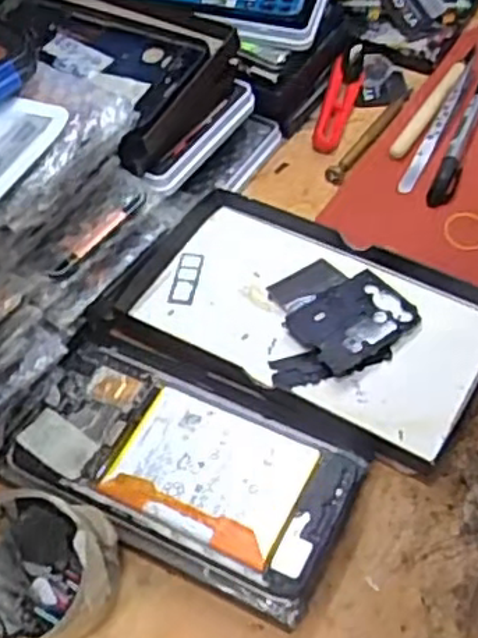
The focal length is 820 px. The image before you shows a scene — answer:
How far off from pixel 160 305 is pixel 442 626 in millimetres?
225

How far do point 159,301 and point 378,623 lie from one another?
0.690ft

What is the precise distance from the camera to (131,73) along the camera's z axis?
0.50m

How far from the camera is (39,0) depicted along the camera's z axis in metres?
0.55

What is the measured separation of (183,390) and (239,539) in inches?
3.48

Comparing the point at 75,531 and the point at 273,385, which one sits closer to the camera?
the point at 75,531

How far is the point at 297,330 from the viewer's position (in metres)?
0.45

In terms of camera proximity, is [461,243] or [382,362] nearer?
[382,362]

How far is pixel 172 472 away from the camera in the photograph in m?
0.41

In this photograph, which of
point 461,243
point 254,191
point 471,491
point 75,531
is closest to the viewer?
point 75,531

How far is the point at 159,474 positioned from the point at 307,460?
2.85 inches

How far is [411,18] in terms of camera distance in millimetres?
609

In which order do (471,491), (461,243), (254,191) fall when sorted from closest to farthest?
(471,491) < (461,243) < (254,191)

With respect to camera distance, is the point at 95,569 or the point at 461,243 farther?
the point at 461,243

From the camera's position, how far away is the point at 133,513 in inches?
15.78

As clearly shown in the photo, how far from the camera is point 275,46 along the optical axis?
1.743 feet

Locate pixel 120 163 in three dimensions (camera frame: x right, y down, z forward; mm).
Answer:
(-65, -86, 453)

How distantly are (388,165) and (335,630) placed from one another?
0.963 ft

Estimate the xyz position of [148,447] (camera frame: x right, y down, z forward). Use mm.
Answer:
(-45, 64, 414)

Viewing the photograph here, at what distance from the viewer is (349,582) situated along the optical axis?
0.39m

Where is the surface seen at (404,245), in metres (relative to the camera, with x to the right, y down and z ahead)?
(0.101, -0.045, 0.493)

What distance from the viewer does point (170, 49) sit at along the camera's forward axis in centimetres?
49.4
